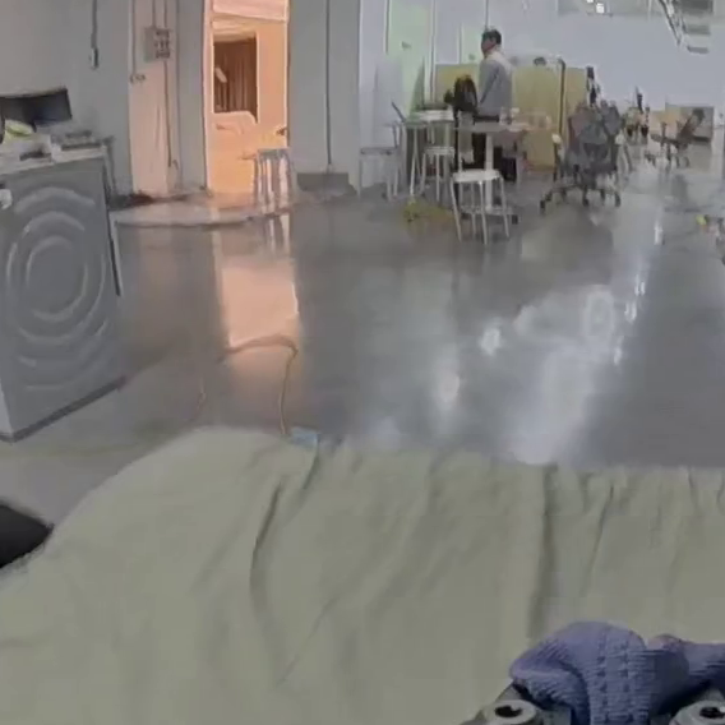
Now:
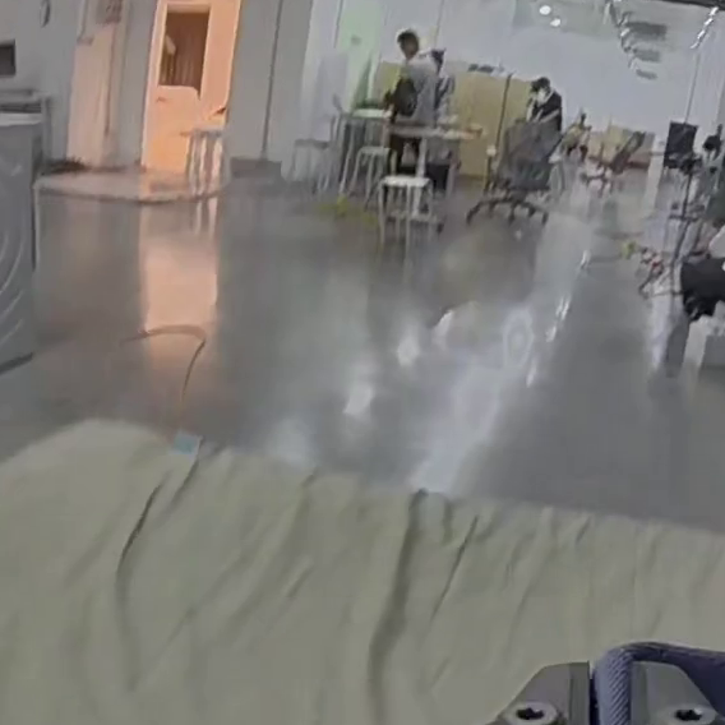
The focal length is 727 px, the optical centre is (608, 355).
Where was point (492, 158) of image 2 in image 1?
[557, 146]
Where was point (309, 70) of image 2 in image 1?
[364, 81]
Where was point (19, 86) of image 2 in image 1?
[77, 128]
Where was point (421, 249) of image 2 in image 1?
[498, 242]
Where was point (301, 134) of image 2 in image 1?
[365, 143]
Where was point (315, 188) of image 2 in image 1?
[385, 193]
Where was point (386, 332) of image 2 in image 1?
[469, 325]
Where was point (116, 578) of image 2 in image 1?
[249, 577]
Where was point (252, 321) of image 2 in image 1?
[336, 327]
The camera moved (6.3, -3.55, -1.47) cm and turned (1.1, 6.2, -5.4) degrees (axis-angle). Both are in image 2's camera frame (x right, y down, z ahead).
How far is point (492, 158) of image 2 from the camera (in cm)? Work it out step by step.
In image 1: (557, 146)
Lens distortion: small
Corrected for the turn = (557, 146) rotated by (-1.1, -6.2, 5.4) degrees = (497, 151)
Disparity in y = 151 − 158 = -7 px, too small to triangulate
Depth by eye ≈ 636.5 cm
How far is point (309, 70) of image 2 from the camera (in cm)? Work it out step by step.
In image 1: (364, 81)
Lens distortion: too large to triangulate
Depth by eye ≈ 607.9 cm
